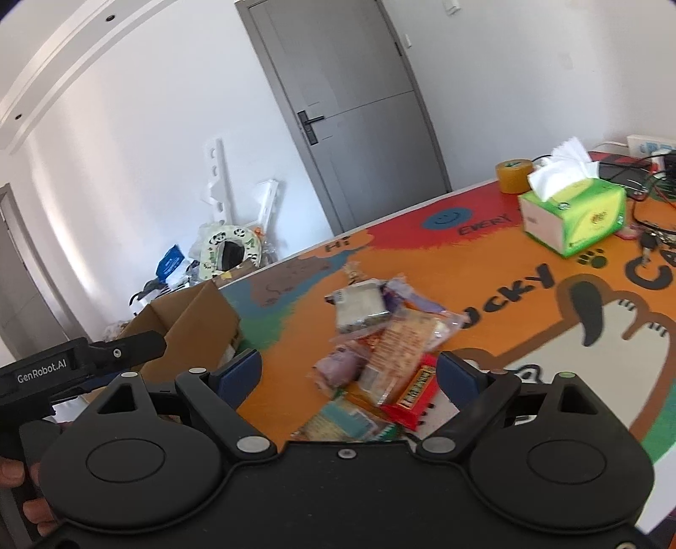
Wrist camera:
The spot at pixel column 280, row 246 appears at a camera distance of 2.09 meters.
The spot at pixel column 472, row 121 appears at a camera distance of 1.30 meters.
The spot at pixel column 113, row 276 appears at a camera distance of 2.04 meters.
